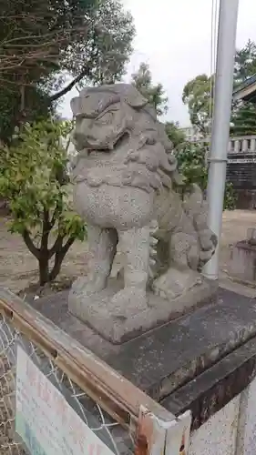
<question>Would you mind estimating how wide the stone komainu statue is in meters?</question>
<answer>0.46</answer>
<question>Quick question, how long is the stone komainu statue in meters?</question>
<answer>0.85</answer>
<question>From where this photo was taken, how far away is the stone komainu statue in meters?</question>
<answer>1.99</answer>
